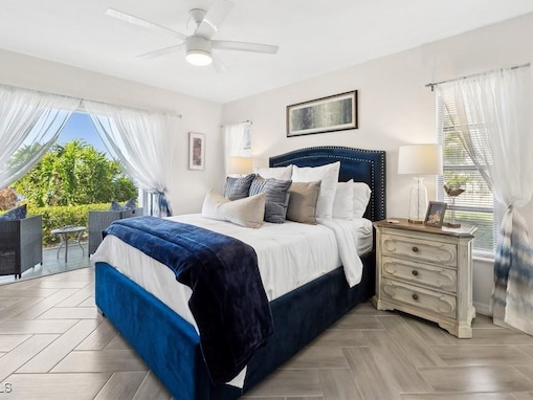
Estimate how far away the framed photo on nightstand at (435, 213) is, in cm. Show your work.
Edge pixels: (438, 201), (433, 226)
True size ≈ 22.2 cm
Size in pixels = √((438 − 433)² + (226 − 201)²) = 25 px
Focal length ≈ 270 px
Depth = focal length × true size ÷ size in pixels = 270 × 22.2 ÷ 25 = 239.8 cm
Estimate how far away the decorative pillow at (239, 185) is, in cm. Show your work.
Edge pixels: (224, 196), (255, 174)
True size ≈ 40.5 cm
Size in pixels = √((255 − 224)² + (196 − 174)²) = 38 px
Depth = focal length × true size ÷ size in pixels = 270 × 40.5 ÷ 38 = 287.8 cm
